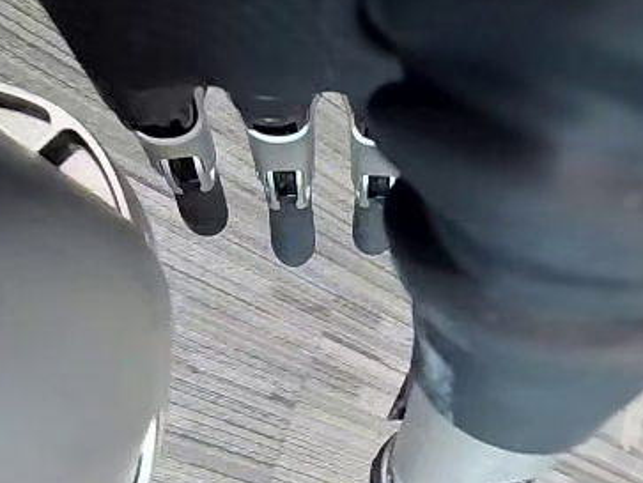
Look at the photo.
The camera depth at point (254, 301) is 60.6 cm.
The z-distance from the camera to point (101, 363) is 11.6 cm.
The segment joining point (87, 271) and point (101, 363) has a length of 2.0 cm.
Of point (38, 239) and point (277, 112), the camera is closer to point (38, 239).
Of point (87, 271) and point (190, 41), the lower depth value goes to point (190, 41).
